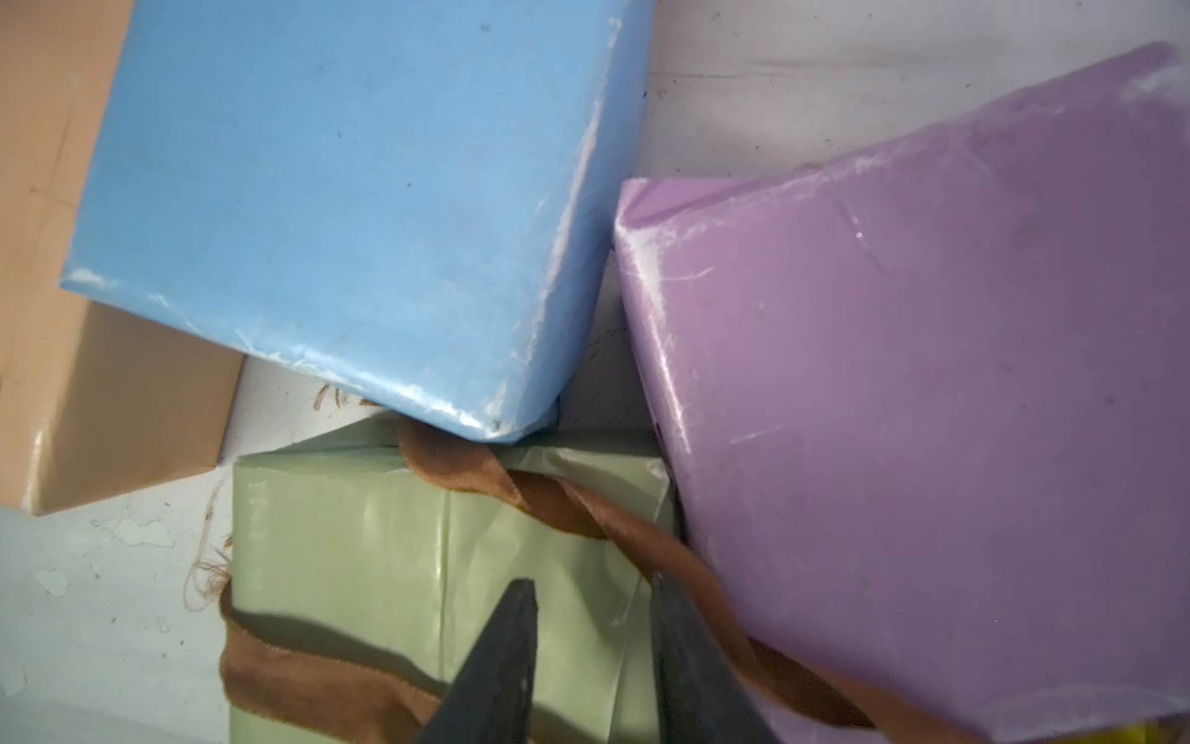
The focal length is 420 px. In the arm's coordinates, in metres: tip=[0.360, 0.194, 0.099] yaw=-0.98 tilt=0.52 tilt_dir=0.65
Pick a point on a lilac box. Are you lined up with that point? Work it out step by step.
Lilac box: at (933, 386)
Going straight down, the gripper lands at: (591, 575)
Offset right in the picture ≈ 0.078 m
Offset up in the picture ≈ 0.046 m
Picture right, in the arm's axes = (cos(yaw), sin(yaw)) = (cos(-0.98), sin(-0.98)) = (0.557, -0.830)
Picture up, in the arm's axes = (-sin(yaw), cos(yaw)) = (0.830, 0.557)
Move = offset right × picture right + offset up × picture up = 0.078 × (0.557, -0.830) + 0.046 × (0.830, 0.557) = (0.082, -0.039) m
New position = tip + move = (0.360, 0.194) + (0.082, -0.039) = (0.442, 0.155) m
Length of the move = √(0.082² + (-0.039)²) = 0.091 m
Lined up (within 0.02 m)? 0.091 ≥ 0.02, so no
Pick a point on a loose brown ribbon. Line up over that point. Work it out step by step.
Loose brown ribbon: at (568, 499)
Going straight down, the gripper lands at: (591, 575)
Offset right in the picture ≈ -0.006 m
Offset up in the picture ≈ 0.018 m
Picture right, in the arm's axes = (cos(yaw), sin(yaw)) = (cos(-0.98), sin(-0.98)) = (0.557, -0.830)
Picture up, in the arm's axes = (-sin(yaw), cos(yaw)) = (0.830, 0.557)
Move = offset right × picture right + offset up × picture up = -0.006 × (0.557, -0.830) + 0.018 × (0.830, 0.557) = (0.012, 0.015) m
New position = tip + move = (0.360, 0.194) + (0.012, 0.015) = (0.372, 0.209) m
Length of the move = √(0.012² + 0.015²) = 0.019 m
Lined up before moving (within 0.02 m)? 0.019 < 0.02, so yes
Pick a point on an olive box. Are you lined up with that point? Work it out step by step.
Olive box: at (361, 534)
Going straight down, the gripper lands at: (591, 575)
Offset right in the picture ≈ -0.063 m
Offset up in the picture ≈ 0.008 m
Picture right, in the arm's axes = (cos(yaw), sin(yaw)) = (cos(-0.98), sin(-0.98)) = (0.557, -0.830)
Picture up, in the arm's axes = (-sin(yaw), cos(yaw)) = (0.830, 0.557)
Move = offset right × picture right + offset up × picture up = -0.063 × (0.557, -0.830) + 0.008 × (0.830, 0.557) = (-0.028, 0.057) m
New position = tip + move = (0.360, 0.194) + (-0.028, 0.057) = (0.332, 0.251) m
Length of the move = √((-0.028)² + 0.057²) = 0.064 m
Lined up (within 0.02 m)? 0.064 ≥ 0.02, so no
